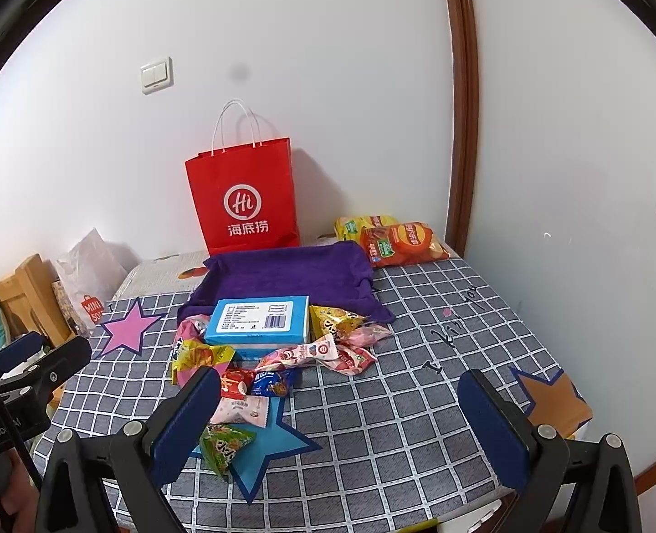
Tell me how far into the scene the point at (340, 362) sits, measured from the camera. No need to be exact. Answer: roughly 38cm
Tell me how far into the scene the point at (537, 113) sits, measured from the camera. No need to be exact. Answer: roughly 41cm
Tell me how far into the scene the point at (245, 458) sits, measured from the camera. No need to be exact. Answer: roughly 27cm
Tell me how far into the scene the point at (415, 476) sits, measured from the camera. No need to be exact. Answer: roughly 24cm
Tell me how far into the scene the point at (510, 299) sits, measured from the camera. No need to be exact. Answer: roughly 62cm
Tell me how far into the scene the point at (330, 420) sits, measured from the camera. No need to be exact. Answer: roughly 31cm
